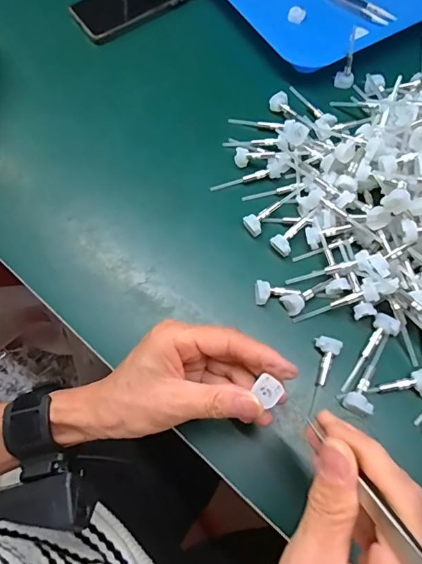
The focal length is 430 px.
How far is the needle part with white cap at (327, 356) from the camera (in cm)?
32.2
